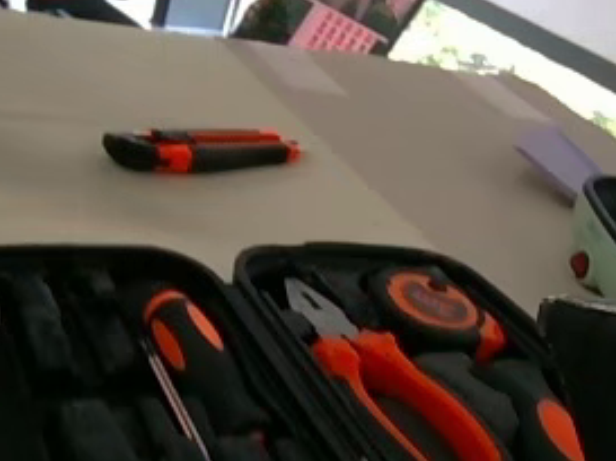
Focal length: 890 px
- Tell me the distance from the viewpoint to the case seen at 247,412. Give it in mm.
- 313 millimetres.
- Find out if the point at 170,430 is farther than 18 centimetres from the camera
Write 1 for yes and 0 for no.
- 1
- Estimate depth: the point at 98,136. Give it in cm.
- 55.1 centimetres.
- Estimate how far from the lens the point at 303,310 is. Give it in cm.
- 39.6 centimetres.
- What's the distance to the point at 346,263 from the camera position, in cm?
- 44.3 centimetres.
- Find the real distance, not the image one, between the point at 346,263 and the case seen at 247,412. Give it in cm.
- 14.4 centimetres.
